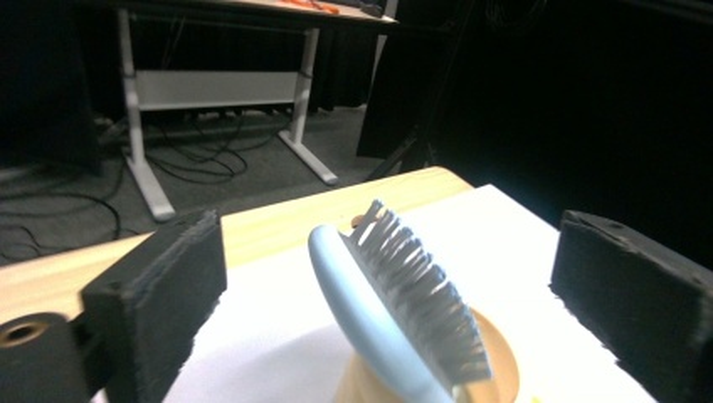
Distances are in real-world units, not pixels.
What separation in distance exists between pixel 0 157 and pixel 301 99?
43.62 inches

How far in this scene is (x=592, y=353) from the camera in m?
0.358

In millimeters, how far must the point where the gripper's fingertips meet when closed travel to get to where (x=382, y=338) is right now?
33

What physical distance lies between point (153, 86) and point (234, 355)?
1.398 m

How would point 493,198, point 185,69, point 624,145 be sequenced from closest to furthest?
point 493,198
point 624,145
point 185,69

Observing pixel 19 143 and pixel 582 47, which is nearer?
pixel 582 47

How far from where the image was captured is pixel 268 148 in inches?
71.66

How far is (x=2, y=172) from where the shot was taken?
1.262 m

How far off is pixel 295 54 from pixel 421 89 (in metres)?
0.625

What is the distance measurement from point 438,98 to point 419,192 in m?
0.935

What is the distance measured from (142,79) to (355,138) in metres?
1.126

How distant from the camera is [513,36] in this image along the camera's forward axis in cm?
123.4

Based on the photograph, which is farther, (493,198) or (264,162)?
(264,162)

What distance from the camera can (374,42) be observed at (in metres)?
2.254

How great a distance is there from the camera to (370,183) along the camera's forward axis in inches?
21.95

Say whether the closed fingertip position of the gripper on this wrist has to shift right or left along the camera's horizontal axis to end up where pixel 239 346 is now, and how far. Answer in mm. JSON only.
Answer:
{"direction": "left", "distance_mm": 100}

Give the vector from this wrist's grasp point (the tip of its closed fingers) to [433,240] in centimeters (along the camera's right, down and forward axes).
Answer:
(8.4, 4.1, 33.3)

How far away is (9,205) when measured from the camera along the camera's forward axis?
1.179 metres

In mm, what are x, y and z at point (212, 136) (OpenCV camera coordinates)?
(-706, -319, 1787)

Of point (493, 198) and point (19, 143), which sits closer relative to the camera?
point (493, 198)

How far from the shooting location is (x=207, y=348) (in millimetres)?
273

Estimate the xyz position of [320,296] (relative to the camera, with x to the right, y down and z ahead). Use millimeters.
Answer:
(-33, 87, 336)

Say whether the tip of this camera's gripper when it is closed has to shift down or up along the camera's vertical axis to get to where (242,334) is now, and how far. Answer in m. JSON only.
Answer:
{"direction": "down", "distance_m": 0.098}

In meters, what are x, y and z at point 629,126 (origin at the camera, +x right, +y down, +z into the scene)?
(0.762, -0.210, 1.010)

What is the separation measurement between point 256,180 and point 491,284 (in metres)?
1.334

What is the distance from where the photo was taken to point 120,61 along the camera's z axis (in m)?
1.238

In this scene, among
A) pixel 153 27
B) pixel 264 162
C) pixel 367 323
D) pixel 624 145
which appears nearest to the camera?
pixel 367 323
